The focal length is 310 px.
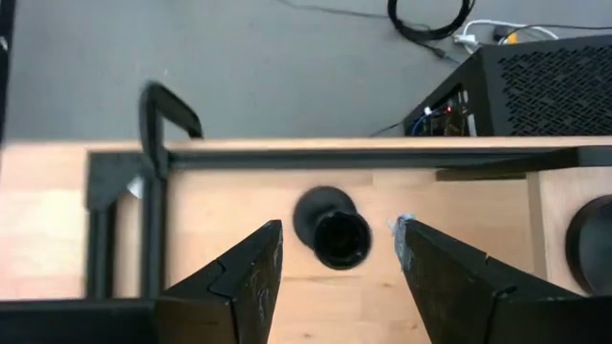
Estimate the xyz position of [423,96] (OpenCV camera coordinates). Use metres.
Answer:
(0.448, -0.306, 1.204)

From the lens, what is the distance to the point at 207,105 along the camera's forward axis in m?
1.216

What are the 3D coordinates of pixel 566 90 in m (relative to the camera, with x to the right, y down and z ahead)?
(0.525, -0.173, 0.622)

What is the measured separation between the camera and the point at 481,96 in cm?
64.8

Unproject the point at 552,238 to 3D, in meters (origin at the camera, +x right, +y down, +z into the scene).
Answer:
(0.145, 0.037, 0.182)

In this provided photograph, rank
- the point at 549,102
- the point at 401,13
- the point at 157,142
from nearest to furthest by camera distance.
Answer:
the point at 157,142, the point at 549,102, the point at 401,13

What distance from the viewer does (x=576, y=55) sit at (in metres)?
0.629

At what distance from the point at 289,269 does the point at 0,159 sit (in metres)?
0.343

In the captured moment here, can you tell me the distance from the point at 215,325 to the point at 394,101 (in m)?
1.249

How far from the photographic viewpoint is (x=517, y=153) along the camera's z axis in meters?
0.313

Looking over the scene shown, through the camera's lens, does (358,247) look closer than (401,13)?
Yes

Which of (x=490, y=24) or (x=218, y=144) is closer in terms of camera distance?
(x=218, y=144)

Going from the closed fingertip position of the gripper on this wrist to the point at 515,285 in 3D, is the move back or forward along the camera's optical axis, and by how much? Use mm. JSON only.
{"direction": "back", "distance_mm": 49}

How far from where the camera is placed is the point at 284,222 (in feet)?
1.079

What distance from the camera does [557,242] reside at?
18.1 centimetres

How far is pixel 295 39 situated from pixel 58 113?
0.991 metres

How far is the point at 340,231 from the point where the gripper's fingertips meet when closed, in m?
0.060

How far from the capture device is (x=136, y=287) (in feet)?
1.043

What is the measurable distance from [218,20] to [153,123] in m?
1.127

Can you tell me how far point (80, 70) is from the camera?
4.072ft

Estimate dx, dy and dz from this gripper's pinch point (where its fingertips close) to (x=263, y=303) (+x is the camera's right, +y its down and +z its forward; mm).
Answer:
(-22, 14, -30)

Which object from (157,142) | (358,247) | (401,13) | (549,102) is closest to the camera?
(358,247)

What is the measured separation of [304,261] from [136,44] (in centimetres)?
131.3

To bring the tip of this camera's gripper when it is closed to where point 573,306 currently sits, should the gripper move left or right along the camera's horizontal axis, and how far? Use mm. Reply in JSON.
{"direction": "right", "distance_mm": 27}

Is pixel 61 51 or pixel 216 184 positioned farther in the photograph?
pixel 61 51

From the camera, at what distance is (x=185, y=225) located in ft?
1.084

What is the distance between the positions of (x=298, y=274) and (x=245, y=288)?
0.271 m
